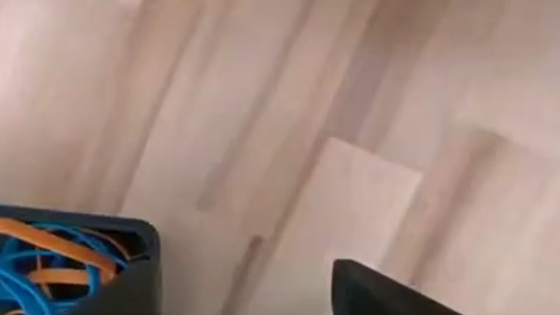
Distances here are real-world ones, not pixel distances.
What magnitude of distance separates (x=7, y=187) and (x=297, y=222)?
13.9 cm

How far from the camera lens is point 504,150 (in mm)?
221

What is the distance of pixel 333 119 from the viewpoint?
0.732ft

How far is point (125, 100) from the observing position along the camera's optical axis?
8.88 inches

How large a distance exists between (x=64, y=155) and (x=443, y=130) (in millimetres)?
168

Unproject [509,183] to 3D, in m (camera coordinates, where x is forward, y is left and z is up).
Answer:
(0.221, -0.092, -0.011)

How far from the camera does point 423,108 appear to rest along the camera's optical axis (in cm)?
22.2

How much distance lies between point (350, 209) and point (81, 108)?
0.425 feet

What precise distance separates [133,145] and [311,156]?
8.0cm

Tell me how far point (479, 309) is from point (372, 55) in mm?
116

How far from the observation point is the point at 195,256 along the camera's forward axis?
0.737ft

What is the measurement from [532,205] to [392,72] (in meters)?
0.078

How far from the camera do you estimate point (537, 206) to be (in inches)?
8.69

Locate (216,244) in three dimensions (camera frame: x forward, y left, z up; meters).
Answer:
(0.224, 0.029, -0.039)

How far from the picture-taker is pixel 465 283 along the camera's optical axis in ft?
0.726

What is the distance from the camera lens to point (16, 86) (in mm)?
227

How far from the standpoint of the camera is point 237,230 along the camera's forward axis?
0.224 m

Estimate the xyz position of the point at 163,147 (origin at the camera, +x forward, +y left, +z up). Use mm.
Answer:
(225, 53, 5)
